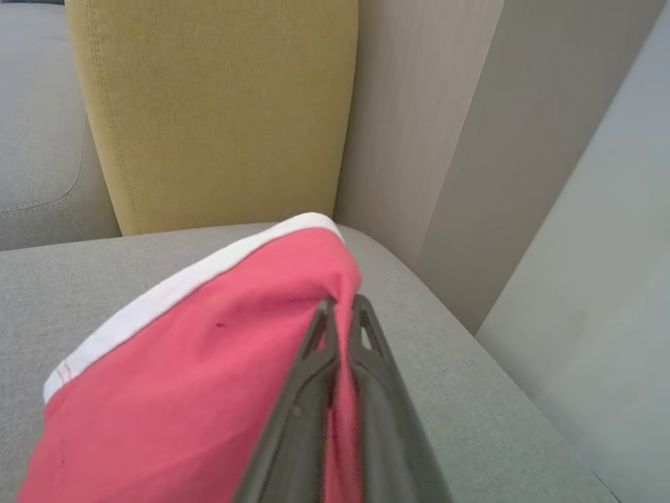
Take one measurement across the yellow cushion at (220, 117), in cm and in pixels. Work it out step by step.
Physical size ~ 29.1 cm
Opposite edges: (88, 117), (347, 117)
Apparent size = 347 - 88 = 259 px
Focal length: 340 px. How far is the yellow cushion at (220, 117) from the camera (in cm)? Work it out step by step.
Depth = focal length * physical size / apparent size = 340 * 29.1 / 259 = 38.2 cm
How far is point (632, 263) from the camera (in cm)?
37.3
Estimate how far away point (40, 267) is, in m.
0.276
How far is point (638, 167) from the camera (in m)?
0.356
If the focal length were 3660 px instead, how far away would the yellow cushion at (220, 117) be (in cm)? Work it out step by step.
Depth = focal length * physical size / apparent size = 3660 * 29.1 / 259 = 411.2 cm
